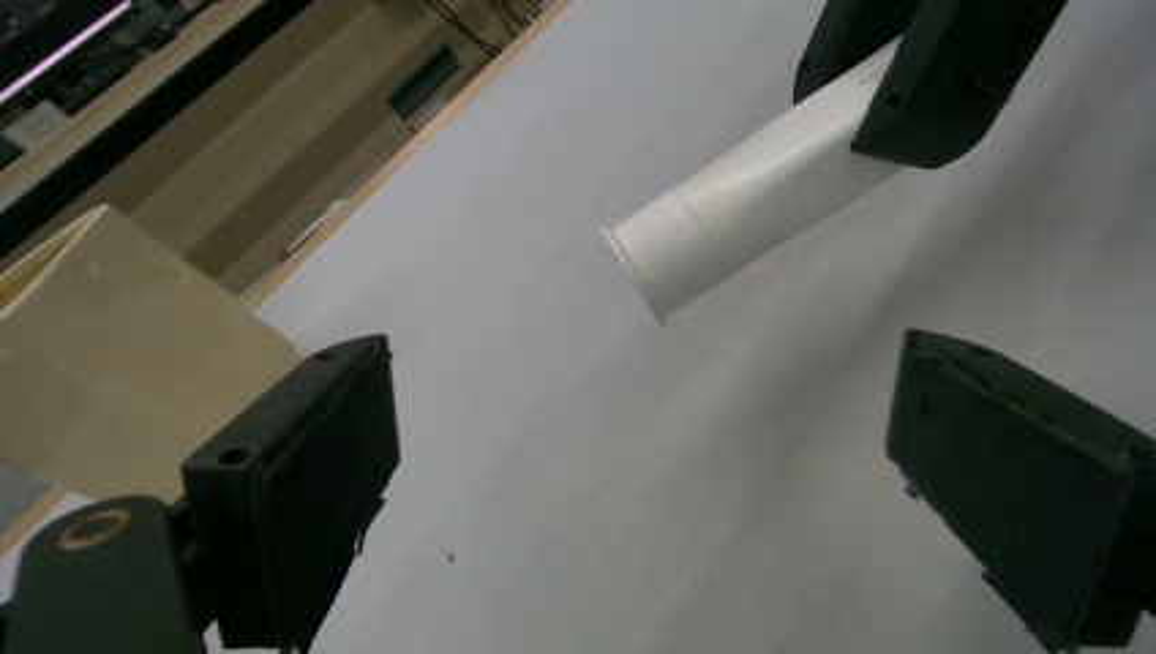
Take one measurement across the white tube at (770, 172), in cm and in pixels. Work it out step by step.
Real size ≈ 2.3 cm
Opposite edges: (748, 139), (805, 226)
Size in pixels = √((805 - 748)² + (226 - 139)²) = 104 px
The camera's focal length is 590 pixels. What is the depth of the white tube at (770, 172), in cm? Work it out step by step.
Distance = focal length × real size / size in pixels = 590 × 2.3 / 104 = 13.0 cm
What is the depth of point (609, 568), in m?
0.16
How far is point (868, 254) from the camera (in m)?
0.18
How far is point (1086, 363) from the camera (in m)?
0.13
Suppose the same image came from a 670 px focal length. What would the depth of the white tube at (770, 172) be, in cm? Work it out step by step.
Distance = focal length × real size / size in pixels = 670 × 2.3 / 104 = 14.8 cm
